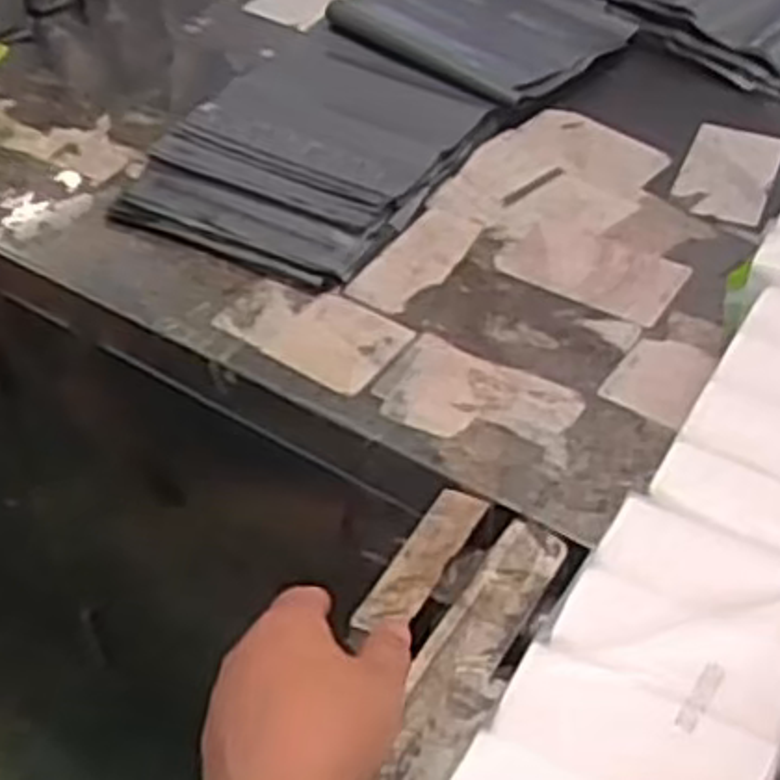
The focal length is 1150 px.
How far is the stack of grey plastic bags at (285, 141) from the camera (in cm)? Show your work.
Edge pixels: (111, 217), (507, 116)
Physical size ≈ 34.2 cm
Size in the image = √((507 - 111)² + (217 - 116)²) = 409 px
Distance = focal length × physical size / size in the image = 1150 × 34.2 / 409 = 96.2 cm
